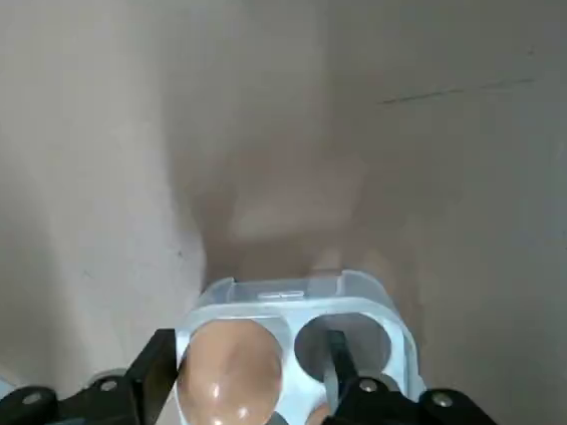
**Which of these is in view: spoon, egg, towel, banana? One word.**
Egg

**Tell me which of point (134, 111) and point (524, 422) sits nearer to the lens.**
point (134, 111)

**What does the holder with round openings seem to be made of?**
White or clear plastic

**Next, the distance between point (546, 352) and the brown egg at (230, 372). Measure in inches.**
about 6.1 inches

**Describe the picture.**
Black gripper fingers reach over a pale plastic holder with a brown egg in it, against a plain greyish-beige surface.

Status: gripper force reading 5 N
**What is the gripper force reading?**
The gripper force reading is 5 N.

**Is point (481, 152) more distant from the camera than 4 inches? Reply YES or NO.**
YES

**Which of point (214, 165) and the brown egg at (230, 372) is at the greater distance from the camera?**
point (214, 165)

